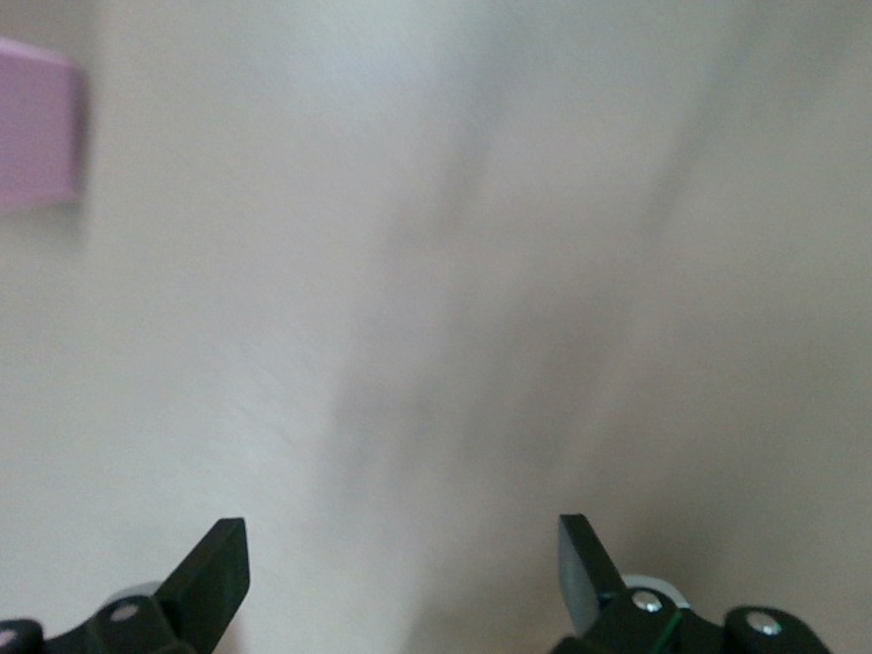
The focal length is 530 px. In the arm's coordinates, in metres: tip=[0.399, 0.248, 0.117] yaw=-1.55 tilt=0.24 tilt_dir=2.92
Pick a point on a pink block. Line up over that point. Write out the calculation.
Pink block: at (41, 82)
Spot straight below the gripper: (429, 362)
Error right in the picture: about -0.153 m
Error up in the picture: about 0.135 m
Picture right, in the arm's axes = (cos(yaw), sin(yaw)) = (cos(-1.55), sin(-1.55)) = (0.021, -1.000)
Picture up, in the arm's axes = (-sin(yaw), cos(yaw)) = (1.000, 0.021)
Move = error right * picture right + error up * picture up = -0.153 * (0.021, -1.000) + 0.135 * (1.000, 0.021) = (0.132, 0.156) m
Target = tip + move = (0.399, 0.248) + (0.132, 0.156) = (0.531, 0.404) m
Distance to move = sqrt(0.132^2 + 0.156^2) = 0.204 m
Lined up already (within 0.02 m)? 0.204 >= 0.02, so no
